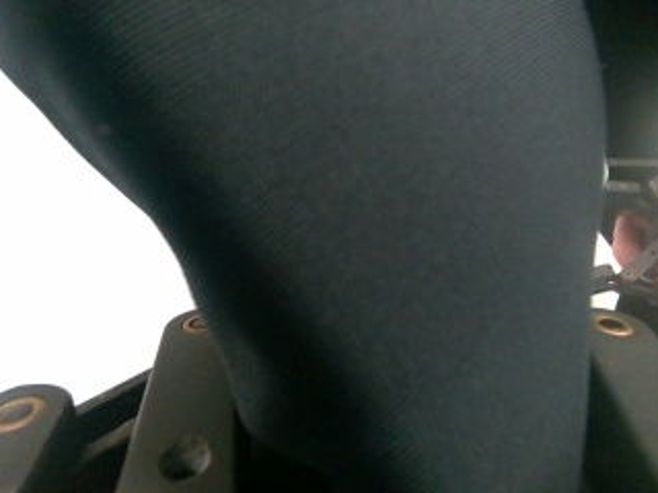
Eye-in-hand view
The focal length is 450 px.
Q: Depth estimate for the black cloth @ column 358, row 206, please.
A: 4.5 centimeters
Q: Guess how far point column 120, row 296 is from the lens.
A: 21.1 centimeters
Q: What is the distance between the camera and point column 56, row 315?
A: 19.3 centimeters
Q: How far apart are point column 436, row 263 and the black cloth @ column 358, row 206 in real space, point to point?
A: 1.1 centimeters
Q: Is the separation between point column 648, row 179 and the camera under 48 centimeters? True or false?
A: true
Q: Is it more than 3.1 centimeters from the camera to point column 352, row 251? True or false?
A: true
